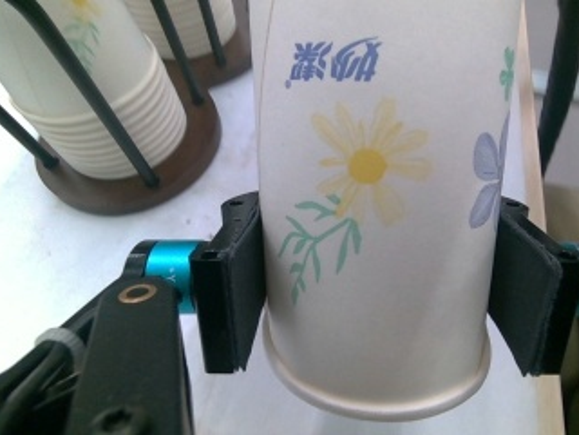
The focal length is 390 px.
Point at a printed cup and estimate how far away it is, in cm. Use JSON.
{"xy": [384, 82], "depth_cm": 5.9}
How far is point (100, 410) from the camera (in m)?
0.04
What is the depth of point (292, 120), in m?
0.06
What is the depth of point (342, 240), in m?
0.07
